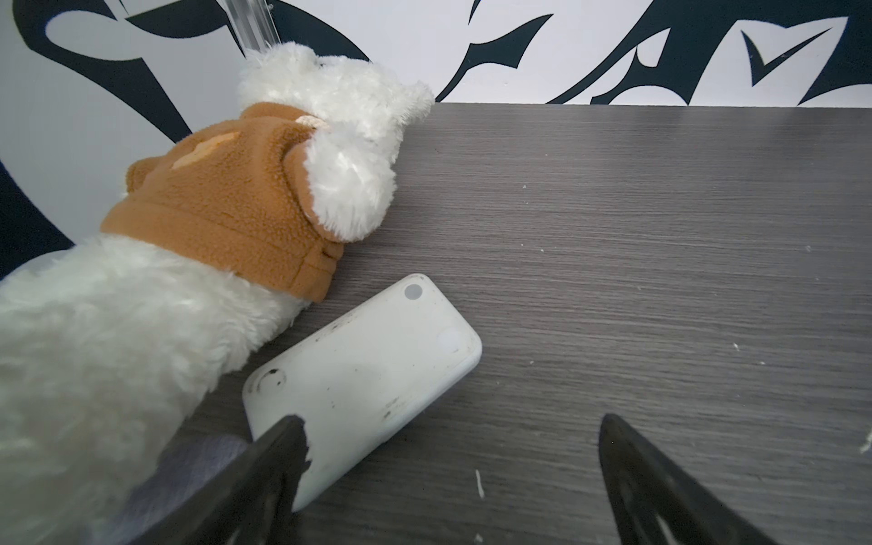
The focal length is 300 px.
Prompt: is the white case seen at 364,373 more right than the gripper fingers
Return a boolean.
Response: False

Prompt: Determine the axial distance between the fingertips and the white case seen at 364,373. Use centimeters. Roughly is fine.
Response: 5

